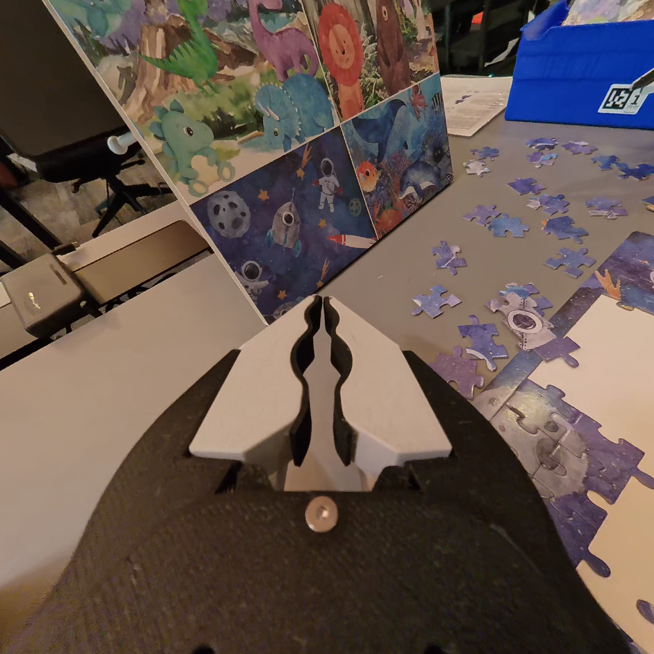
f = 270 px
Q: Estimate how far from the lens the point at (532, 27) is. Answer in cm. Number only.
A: 38.0
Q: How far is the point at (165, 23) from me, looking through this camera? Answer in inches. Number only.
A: 6.2
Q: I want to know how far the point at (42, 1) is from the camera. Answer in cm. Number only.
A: 14.4
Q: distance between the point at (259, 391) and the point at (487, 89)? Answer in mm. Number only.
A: 732
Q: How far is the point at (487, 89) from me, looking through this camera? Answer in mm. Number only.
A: 528
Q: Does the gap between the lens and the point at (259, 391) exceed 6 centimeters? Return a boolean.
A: True
